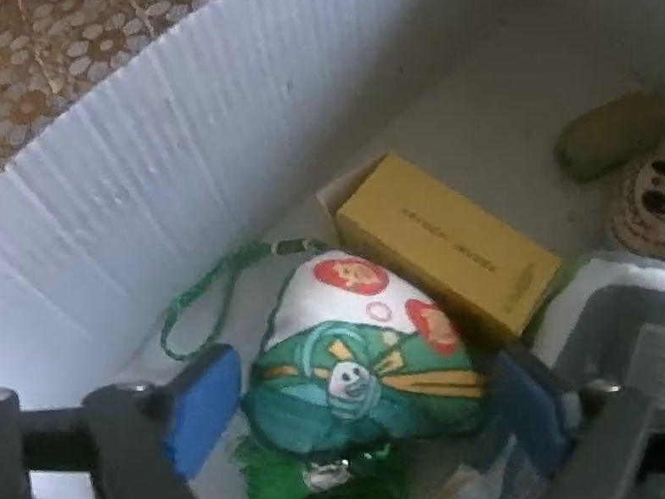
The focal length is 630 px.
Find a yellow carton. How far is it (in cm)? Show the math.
Location: (445, 246)
Edge pixels: (354, 186), (538, 312)
Size in the image = √((538 − 354)² + (312 − 186)²) = 223 px
Physical size ≈ 7.2 cm
Distance from the camera = focal length × physical size ÷ size in the image = 630 × 7.2 ÷ 223 = 20.3 cm
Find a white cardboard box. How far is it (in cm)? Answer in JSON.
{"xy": [115, 174], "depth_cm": 15.2}
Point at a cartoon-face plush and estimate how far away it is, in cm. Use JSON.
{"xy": [657, 208], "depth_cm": 21.0}
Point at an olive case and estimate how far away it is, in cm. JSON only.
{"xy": [611, 136], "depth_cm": 23.8}
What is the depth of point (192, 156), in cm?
17.3
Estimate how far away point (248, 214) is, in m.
0.215
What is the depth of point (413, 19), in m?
0.219
